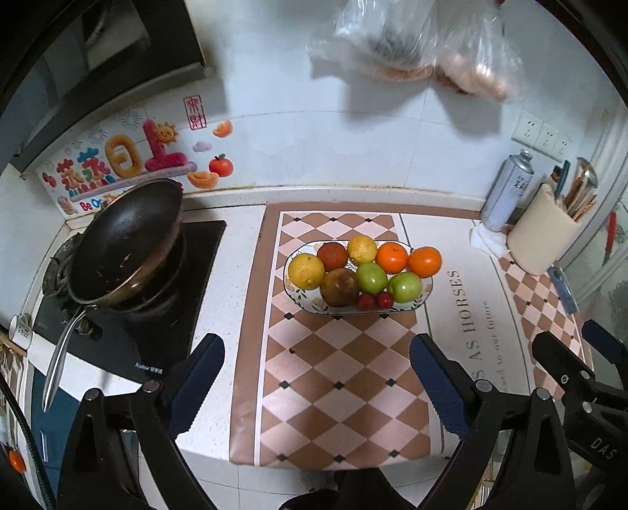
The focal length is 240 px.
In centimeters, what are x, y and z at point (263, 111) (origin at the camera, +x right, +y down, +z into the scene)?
(-10.5, -31.2, 40.4)

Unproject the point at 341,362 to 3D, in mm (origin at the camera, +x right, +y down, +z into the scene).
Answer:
(42, 154, 364)

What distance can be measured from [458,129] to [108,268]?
84.8 centimetres

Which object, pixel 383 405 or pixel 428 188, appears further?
pixel 428 188

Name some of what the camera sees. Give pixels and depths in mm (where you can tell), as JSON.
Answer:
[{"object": "spray can", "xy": [506, 192], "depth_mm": 441}, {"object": "oval patterned plate", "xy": [426, 289], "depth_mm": 412}, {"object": "brown fruit", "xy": [338, 287], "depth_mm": 371}, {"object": "dark red fruit", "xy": [333, 256], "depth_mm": 421}, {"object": "black wok", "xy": [126, 243], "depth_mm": 434}, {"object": "cream utensil holder", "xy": [544, 232]}]

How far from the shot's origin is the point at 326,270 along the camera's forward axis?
0.43 metres

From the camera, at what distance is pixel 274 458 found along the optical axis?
27.0 cm

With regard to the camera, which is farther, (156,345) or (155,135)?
(155,135)

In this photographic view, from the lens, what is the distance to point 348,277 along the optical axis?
37.8 centimetres

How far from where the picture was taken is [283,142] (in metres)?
0.47

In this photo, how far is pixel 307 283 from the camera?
1.283 ft

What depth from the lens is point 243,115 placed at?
409 millimetres

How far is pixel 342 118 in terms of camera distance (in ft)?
1.38

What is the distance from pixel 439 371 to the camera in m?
0.08

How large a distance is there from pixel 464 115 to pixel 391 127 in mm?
178

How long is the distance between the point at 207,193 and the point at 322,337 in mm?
459

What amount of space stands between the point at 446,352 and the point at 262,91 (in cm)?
59.4

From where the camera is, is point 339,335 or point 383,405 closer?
point 383,405
